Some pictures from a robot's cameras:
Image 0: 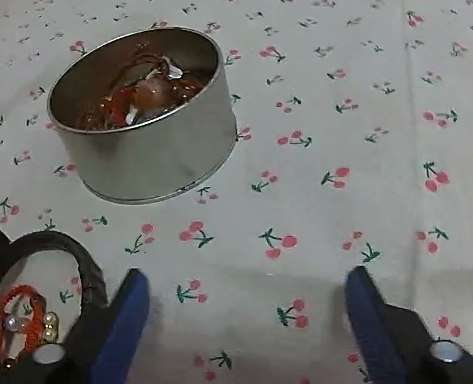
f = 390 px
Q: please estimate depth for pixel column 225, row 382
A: Roughly 13.0 centimetres.
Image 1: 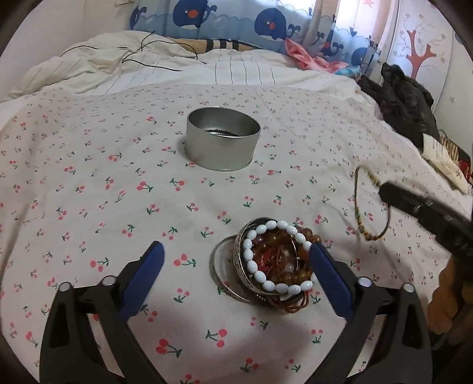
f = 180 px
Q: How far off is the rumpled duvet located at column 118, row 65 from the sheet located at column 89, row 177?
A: Roughly 63.2 centimetres.
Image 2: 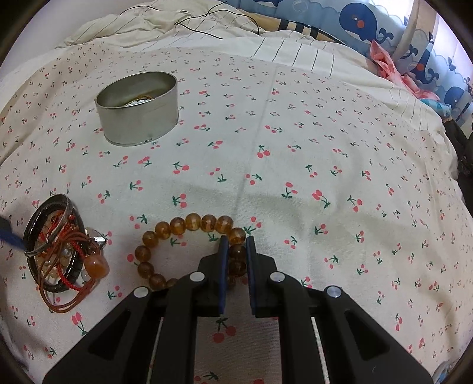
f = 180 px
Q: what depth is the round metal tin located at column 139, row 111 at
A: Roughly 13.7 centimetres.
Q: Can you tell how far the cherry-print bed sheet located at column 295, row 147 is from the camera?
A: Roughly 17.4 centimetres.
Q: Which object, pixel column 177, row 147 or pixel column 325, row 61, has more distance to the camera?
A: Pixel column 325, row 61.
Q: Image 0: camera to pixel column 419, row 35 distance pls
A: Roughly 23.2 centimetres.
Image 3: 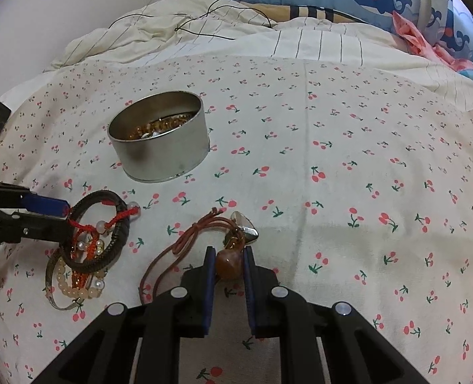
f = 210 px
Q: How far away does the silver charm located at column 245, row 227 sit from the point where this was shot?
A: Roughly 13.0 centimetres.
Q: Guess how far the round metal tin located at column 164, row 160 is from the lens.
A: Roughly 16.7 centimetres.
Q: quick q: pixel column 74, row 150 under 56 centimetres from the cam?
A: Yep.
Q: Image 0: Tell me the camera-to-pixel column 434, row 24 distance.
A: Roughly 23.7 centimetres.
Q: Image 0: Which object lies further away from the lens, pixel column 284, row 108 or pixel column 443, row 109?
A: Pixel column 284, row 108.
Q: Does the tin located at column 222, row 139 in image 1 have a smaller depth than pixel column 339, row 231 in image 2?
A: Nope.
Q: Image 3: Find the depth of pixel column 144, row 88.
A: Roughly 29.8 centimetres.
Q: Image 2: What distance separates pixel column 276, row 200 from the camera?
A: Roughly 13.7 centimetres.
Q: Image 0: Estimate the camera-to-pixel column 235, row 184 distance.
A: Roughly 19.1 centimetres.
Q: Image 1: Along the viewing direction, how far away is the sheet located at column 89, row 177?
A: Roughly 17.9 centimetres.
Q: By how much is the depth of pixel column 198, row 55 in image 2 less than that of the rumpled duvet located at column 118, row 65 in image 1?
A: 16.6 centimetres.
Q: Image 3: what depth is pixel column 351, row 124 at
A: Roughly 19.9 centimetres.
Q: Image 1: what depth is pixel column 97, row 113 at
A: Roughly 27.2 centimetres.
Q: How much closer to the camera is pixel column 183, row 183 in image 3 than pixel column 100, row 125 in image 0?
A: 3.7 centimetres.
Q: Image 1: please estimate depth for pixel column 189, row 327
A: Roughly 9.9 centimetres.
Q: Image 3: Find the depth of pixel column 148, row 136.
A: Roughly 20.6 centimetres.
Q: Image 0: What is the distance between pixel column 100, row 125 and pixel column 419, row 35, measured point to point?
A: Roughly 21.5 centimetres.
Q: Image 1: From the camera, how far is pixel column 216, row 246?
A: Roughly 15.7 centimetres.
